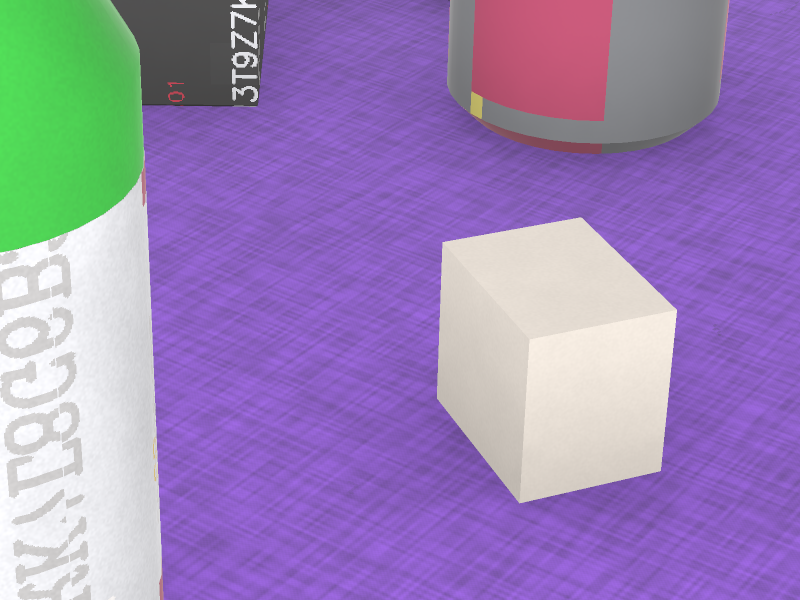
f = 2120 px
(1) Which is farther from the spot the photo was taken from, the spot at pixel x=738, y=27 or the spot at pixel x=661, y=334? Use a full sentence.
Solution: As for the spot at pixel x=738, y=27 and the spot at pixel x=661, y=334, the farther away is the spot at pixel x=738, y=27.
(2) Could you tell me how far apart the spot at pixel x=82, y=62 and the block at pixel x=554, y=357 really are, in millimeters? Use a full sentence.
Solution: The distance from the spot at pixel x=82, y=62 to the block at pixel x=554, y=357 is 143 millimeters.
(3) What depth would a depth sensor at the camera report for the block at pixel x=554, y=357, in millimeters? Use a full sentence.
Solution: By my estimate, the block at pixel x=554, y=357 is 419 millimeters from the camera.
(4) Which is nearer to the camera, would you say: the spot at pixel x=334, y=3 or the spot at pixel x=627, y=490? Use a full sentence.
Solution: Of the spot at pixel x=627, y=490 and the spot at pixel x=334, y=3, the one nearer the lens is the spot at pixel x=627, y=490.
